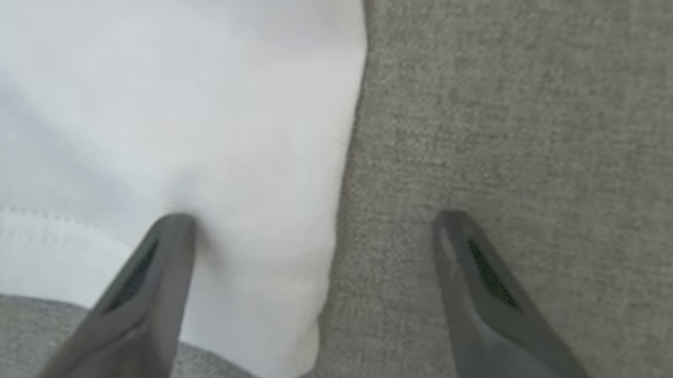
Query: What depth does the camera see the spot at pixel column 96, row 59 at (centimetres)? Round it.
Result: ~10 centimetres.
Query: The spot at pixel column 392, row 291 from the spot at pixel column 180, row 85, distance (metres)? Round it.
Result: ~0.05 metres.
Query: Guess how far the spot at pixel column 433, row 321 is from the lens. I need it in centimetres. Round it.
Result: ~11 centimetres.
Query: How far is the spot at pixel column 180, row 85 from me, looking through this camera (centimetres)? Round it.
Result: ~10 centimetres.
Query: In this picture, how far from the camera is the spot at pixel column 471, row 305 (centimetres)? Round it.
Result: ~9 centimetres.
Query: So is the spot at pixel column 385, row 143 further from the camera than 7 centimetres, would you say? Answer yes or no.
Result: Yes.
